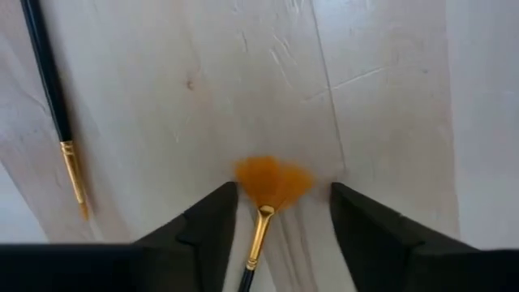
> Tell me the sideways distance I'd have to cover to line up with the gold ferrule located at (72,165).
left 8.2 cm
